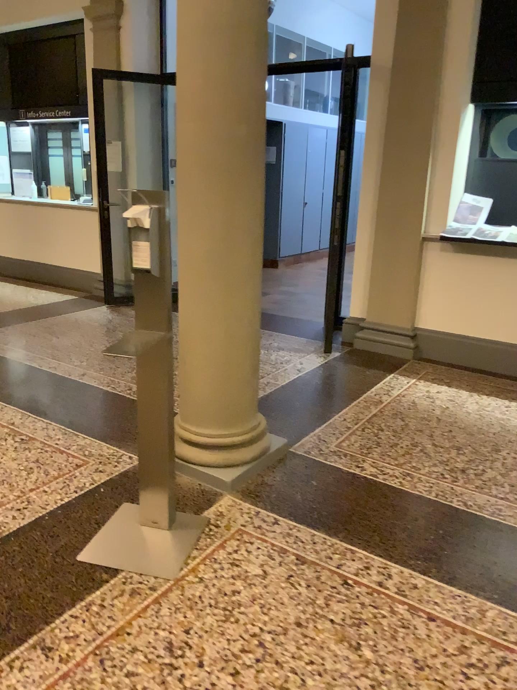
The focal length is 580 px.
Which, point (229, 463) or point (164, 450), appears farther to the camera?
point (229, 463)

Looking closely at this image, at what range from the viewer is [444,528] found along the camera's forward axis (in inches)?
94.8

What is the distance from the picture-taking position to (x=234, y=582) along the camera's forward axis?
207 centimetres

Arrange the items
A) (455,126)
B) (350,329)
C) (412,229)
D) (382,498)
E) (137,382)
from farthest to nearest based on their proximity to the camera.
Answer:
1. (350,329)
2. (412,229)
3. (455,126)
4. (382,498)
5. (137,382)

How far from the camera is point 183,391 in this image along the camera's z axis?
2.73 m

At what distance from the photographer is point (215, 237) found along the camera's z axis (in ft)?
8.16

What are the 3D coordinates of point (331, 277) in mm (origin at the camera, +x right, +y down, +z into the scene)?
(623, -504, 4863)

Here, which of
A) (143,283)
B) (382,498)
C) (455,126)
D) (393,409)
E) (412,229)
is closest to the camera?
(143,283)

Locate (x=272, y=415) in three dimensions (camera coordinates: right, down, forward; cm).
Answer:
(9, 47, 348)

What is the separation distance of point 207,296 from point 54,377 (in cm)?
184

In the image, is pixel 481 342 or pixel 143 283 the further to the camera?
pixel 481 342

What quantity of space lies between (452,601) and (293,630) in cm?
58

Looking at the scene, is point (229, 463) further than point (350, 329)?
No

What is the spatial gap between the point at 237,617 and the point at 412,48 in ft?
13.1

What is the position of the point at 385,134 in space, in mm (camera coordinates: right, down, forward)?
(974, -1545, 4395)

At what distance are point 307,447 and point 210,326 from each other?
92 cm

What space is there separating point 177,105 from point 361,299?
279 centimetres

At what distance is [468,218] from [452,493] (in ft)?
8.49

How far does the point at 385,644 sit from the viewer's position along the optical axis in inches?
71.5

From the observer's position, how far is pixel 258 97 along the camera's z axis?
2.34 metres

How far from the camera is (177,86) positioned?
2.36 m

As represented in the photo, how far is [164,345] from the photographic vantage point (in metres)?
2.12

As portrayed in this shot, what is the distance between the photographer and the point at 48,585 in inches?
79.6
